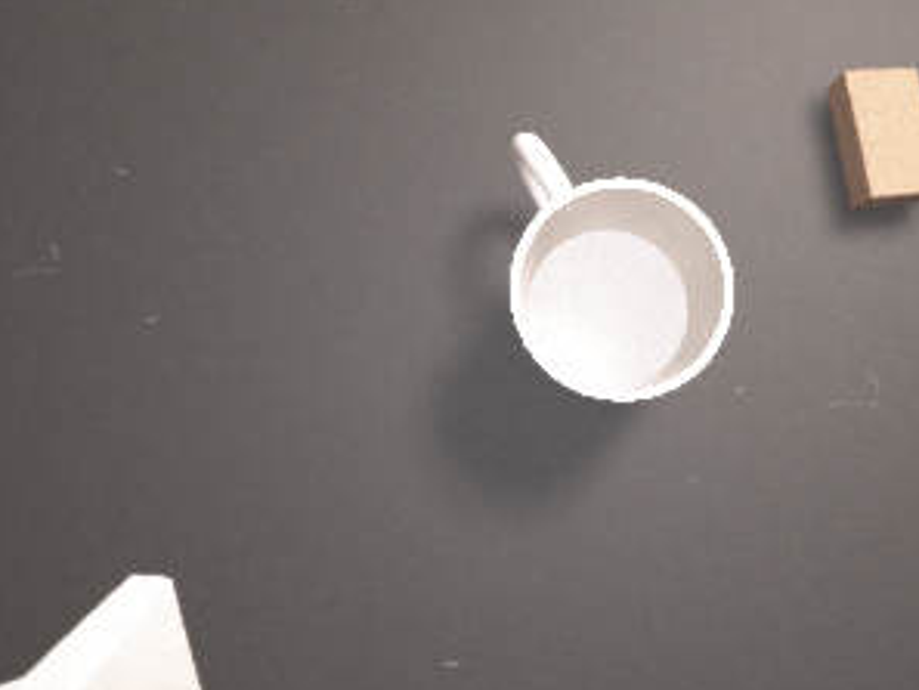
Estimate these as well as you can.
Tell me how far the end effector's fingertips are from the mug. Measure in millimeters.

roughly 286 mm

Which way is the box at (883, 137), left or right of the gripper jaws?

right

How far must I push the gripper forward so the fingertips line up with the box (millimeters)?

roughly 286 mm

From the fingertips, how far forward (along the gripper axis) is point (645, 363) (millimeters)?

roughly 276 mm

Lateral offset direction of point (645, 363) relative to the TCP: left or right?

right

